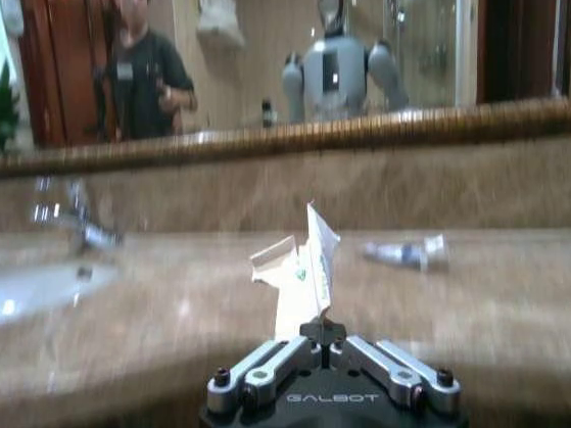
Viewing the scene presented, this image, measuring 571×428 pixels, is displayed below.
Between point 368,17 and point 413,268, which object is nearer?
point 413,268

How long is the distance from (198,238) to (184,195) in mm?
107

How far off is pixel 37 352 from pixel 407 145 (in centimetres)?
62.2

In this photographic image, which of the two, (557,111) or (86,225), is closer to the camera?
(557,111)

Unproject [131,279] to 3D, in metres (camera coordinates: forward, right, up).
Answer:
(0.579, -0.263, -0.084)

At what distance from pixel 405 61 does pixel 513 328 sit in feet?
8.165

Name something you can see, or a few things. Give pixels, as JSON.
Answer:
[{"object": "paper", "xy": [303, 267]}]

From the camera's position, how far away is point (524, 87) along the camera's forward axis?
1.230 meters

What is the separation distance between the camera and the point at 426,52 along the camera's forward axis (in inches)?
101.50

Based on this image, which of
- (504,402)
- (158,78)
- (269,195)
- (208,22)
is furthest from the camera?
(208,22)

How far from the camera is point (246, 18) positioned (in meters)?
2.928

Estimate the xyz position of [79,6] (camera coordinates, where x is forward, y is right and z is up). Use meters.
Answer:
(2.185, -1.303, 0.984)

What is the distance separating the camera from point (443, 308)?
1.241 ft

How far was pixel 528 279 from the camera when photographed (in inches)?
16.30

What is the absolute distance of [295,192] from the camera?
732 millimetres

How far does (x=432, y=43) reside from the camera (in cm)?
255.6

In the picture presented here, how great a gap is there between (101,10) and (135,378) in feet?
7.532

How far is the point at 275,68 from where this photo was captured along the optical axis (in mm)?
2776
